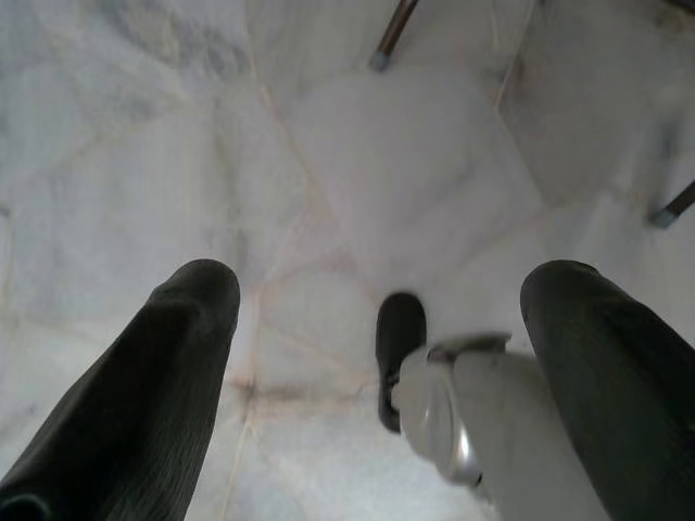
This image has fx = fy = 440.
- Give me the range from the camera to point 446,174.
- 629 millimeters
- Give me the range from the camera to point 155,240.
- 635 millimeters
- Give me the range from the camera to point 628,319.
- 73 millimeters
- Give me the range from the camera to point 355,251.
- 626 millimeters
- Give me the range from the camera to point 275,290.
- 626 millimeters
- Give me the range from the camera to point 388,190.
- 628 millimeters
